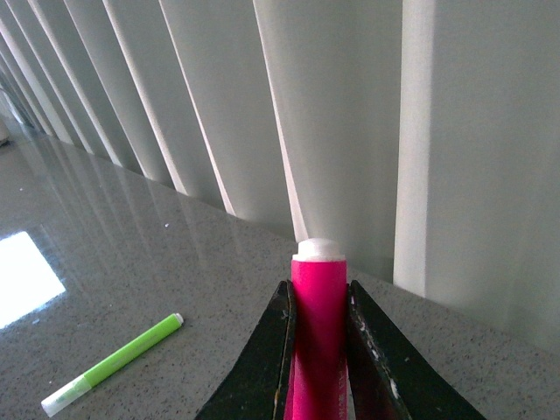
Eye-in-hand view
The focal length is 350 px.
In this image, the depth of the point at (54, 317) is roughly 41.8 cm.
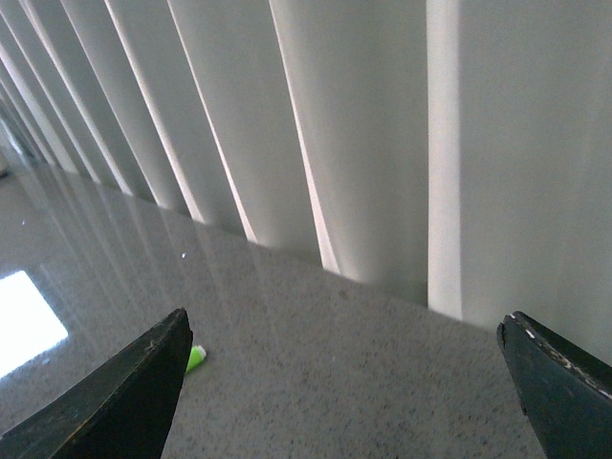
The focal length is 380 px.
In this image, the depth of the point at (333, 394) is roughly 31.6 cm.
